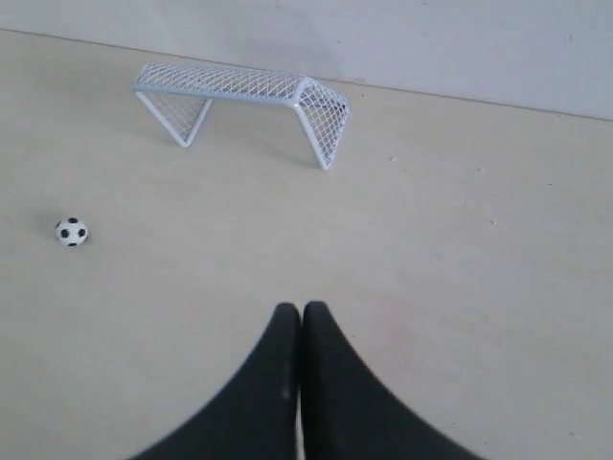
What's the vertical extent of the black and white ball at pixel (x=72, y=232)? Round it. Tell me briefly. I'd say 0.04 metres.
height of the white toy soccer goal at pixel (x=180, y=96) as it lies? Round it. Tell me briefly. I'd say 0.13 metres.
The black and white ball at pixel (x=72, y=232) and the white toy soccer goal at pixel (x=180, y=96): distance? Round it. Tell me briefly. My estimate is 0.23 metres.
